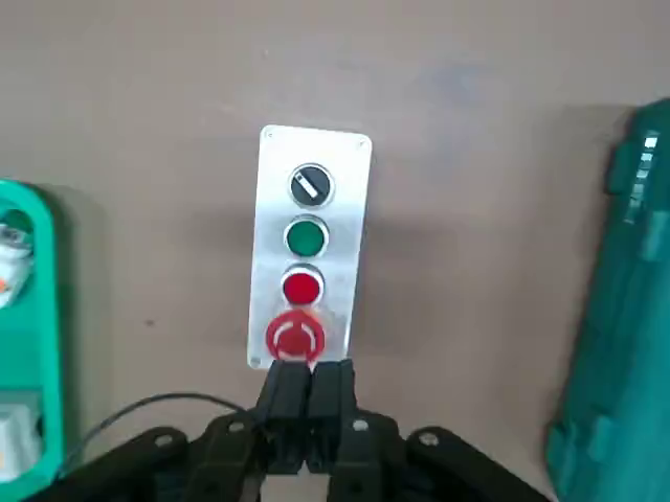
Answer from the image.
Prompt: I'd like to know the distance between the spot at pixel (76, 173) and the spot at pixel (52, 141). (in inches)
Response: 1.2 inches

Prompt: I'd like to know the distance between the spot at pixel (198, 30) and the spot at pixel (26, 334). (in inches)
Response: 11.8 inches

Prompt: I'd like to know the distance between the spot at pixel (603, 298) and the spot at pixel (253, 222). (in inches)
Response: 11.4 inches

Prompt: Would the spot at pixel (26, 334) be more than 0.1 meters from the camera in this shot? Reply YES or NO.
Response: YES

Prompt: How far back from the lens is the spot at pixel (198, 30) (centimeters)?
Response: 30.3 centimeters

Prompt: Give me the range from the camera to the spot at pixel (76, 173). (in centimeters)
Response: 32.8 centimeters

